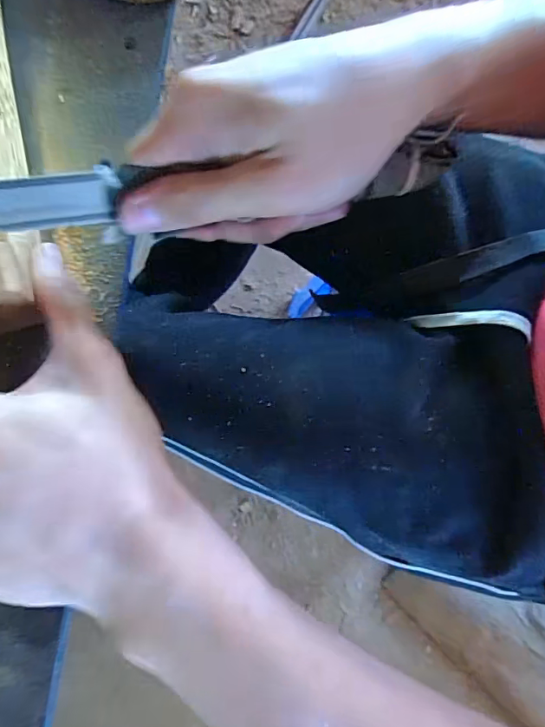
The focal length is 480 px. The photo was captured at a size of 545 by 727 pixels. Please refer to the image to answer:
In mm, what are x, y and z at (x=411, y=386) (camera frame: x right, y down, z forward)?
(106, 17, 392)

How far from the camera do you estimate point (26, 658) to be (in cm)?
19.1

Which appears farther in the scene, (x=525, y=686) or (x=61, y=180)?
(x=525, y=686)

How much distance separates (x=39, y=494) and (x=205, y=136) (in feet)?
0.45

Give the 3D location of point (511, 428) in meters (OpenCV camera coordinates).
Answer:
(0.169, 0.045, 0.370)

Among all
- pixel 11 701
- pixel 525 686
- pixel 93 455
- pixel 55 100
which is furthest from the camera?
pixel 525 686

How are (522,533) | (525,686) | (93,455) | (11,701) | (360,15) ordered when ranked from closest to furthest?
(93,455) → (11,701) → (522,533) → (525,686) → (360,15)

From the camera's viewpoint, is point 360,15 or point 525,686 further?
point 360,15

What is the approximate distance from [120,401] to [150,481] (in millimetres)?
31

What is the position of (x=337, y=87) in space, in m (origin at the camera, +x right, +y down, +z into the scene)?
(0.023, -0.100, 0.174)

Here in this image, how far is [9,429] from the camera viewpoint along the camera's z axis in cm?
14.9

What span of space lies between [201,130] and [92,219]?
55mm

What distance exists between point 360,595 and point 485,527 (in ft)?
2.12

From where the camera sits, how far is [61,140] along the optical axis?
224 millimetres

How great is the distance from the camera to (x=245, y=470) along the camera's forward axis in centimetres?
40.2

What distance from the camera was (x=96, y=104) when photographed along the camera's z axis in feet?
0.76

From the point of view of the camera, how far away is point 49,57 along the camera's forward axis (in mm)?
229

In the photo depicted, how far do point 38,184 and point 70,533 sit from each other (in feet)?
0.41

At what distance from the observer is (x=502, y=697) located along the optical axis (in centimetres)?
87.1

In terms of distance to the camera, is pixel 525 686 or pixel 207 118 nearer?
pixel 207 118

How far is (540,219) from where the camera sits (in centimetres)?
44.4

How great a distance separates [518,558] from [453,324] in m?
0.18

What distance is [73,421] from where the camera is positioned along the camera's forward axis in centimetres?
16.0
